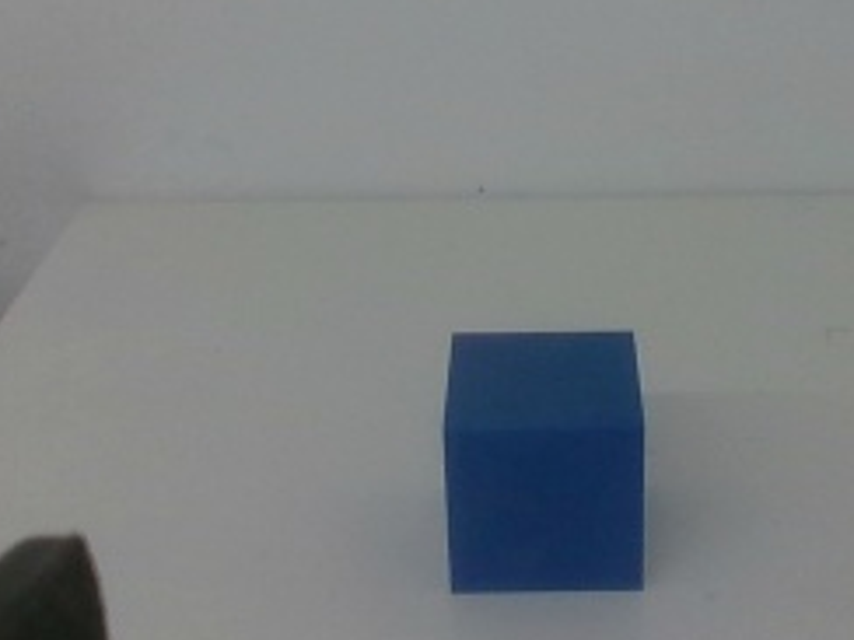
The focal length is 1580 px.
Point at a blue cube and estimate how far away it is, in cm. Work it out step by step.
Position in the image: (540, 386)
Edges: (544, 333), (544, 589)
Apparent span = 589 − 333 = 256 px
Actual span ≈ 6.9 cm
Depth = focal length × actual span ÷ apparent span = 1580 × 6.9 ÷ 256 = 42.6 cm
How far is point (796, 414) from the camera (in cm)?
50.3
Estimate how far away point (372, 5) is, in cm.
62.3
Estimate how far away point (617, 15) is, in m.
0.62
